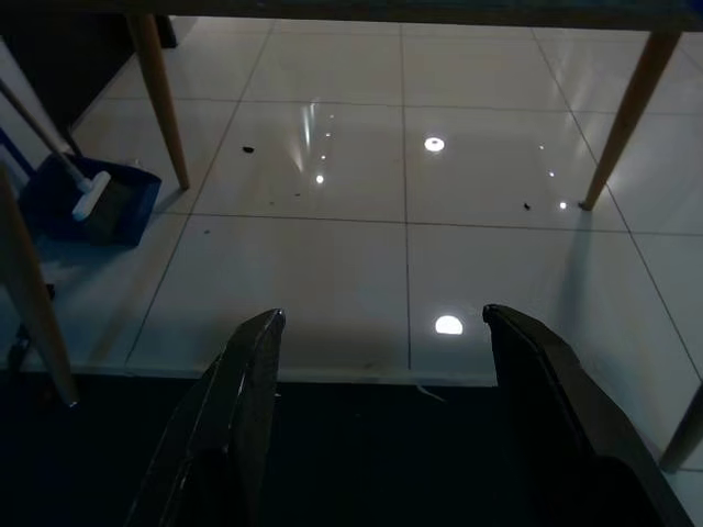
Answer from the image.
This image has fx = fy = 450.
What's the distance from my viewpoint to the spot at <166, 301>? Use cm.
102.2 cm
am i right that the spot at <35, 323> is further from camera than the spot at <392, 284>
no
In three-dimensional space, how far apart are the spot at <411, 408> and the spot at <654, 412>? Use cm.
45.2 cm
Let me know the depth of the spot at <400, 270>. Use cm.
106.8 cm
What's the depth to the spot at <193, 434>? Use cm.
6.8 cm
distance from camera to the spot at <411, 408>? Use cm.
85.4 cm
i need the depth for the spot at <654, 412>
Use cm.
84.4 cm
